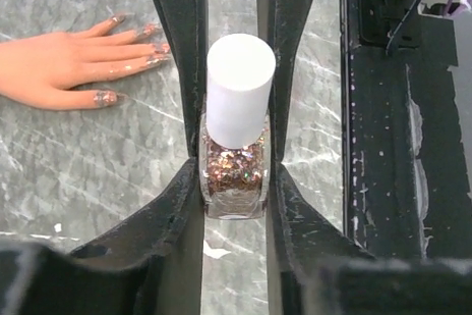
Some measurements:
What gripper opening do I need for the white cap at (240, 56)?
0.014 metres.

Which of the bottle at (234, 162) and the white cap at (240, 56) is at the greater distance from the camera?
The bottle.

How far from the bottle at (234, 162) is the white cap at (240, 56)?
0.035 metres.

